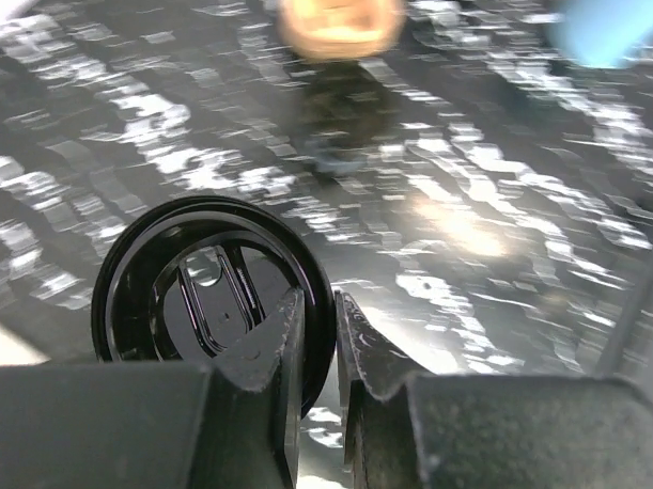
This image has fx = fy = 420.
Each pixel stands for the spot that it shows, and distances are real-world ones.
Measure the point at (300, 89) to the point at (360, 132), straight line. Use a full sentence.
The point at (360, 132) lies at a distance from the point at (300, 89) of about 8.3 cm.
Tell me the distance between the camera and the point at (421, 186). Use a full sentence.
The picture puts the point at (421, 186) at a depth of 45.1 cm.
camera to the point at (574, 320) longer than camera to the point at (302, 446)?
Yes
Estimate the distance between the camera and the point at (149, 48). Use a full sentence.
In this image, the depth of the point at (149, 48) is roughly 45.3 cm.
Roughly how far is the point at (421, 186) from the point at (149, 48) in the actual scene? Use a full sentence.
The vector from the point at (421, 186) to the point at (149, 48) has a length of 33.2 cm.
